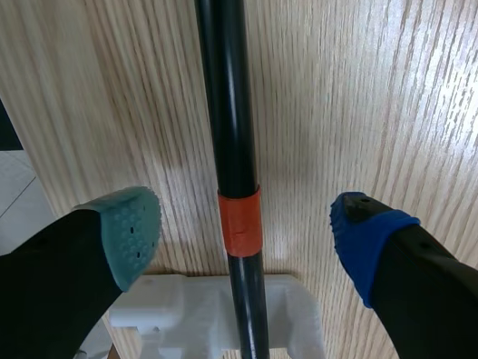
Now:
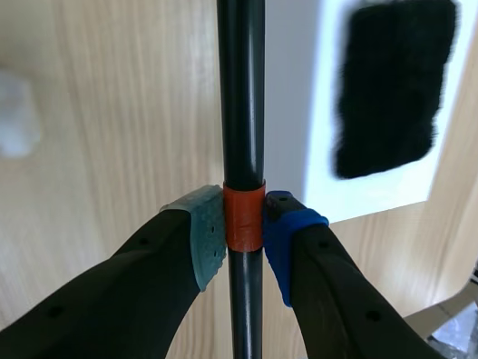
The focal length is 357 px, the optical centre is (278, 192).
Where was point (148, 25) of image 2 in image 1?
[463, 235]
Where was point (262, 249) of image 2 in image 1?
on the gripper
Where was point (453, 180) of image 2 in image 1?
out of view
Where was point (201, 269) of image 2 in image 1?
on the gripper
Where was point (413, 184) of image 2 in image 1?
out of view
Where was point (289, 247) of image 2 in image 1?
on the gripper
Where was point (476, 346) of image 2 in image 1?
out of view
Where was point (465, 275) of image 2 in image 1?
out of view
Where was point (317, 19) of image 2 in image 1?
out of view
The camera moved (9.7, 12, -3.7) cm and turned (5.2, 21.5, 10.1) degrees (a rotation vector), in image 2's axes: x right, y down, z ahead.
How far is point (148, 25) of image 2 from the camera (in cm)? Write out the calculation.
Same point in image 1: (463, 235)
Lens distortion: small
With the camera's turn undone = (463, 235) rotated by (-5.2, -21.5, -10.1) degrees = (323, 243)
Shift in y = 243 − 25 = 218 px
Pixels from centre = 243 − 192 = 51 px
Depth = (focal length × move down − pixels from centre × move ahead) / shift = (357 × 12 − 51 × (-3.7)) / 218 = (4284 − (-188.7)) / 218 = 4472.7 / 218 = 20.5 cm
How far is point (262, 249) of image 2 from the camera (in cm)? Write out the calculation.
Same point in image 1: it moves with the camera, so can't triangulate
Depth by eye ≈ 12.6 cm
